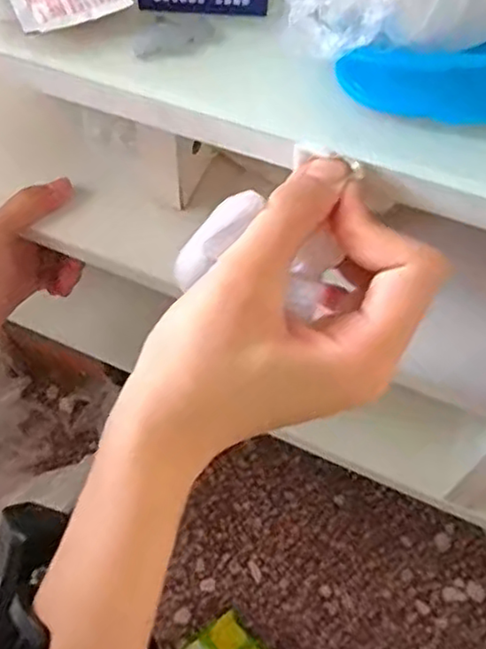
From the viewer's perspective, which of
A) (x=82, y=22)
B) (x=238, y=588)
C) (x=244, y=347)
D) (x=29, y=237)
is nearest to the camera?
(x=244, y=347)

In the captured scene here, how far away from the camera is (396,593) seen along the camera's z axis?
654mm

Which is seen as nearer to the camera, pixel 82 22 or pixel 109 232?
pixel 82 22

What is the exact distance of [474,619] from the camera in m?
0.650

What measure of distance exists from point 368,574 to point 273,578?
3.43 inches

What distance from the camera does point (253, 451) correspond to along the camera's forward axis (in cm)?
69.7

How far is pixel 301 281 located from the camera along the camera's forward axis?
256 mm

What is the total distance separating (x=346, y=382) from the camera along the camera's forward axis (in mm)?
232

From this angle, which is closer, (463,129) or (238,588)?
(463,129)

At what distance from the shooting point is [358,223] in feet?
0.761

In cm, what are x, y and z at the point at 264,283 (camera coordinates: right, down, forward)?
(0.7, -1.5, 22.4)

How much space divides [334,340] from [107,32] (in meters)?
0.162

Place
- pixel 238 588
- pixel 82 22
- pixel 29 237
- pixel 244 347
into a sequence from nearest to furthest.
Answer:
pixel 244 347 < pixel 82 22 < pixel 29 237 < pixel 238 588

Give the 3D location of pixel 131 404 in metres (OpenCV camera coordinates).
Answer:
(-0.040, 0.027, 0.235)

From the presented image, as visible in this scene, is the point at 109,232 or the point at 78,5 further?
the point at 109,232

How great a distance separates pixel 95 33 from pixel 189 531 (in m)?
0.510

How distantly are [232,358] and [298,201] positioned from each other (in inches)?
2.29

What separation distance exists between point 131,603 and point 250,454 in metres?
0.468

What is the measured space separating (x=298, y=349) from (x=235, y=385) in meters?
0.024

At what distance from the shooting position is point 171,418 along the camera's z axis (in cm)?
22.8

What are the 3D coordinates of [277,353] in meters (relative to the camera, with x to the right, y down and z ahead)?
(0.011, 0.009, 0.224)

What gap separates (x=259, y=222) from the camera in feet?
0.749

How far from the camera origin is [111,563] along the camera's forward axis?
232mm
